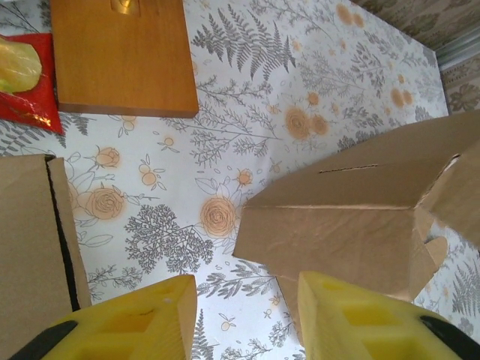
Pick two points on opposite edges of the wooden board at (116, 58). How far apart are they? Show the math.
Actual span ≈ 11.9 cm
Endpoints: (55, 58), (190, 58)
Span in the image = 190 − 55 = 135 px
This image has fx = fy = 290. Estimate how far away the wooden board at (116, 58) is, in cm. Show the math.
Distance = focal length × actual span / span in the image = 290 × 11.9 / 135 = 25.6 cm
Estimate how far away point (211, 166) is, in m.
0.30
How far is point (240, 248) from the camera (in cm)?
29.0
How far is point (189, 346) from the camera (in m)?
0.09
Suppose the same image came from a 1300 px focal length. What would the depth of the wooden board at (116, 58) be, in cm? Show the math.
Distance = focal length × actual span / span in the image = 1300 × 11.9 / 135 = 114.6 cm
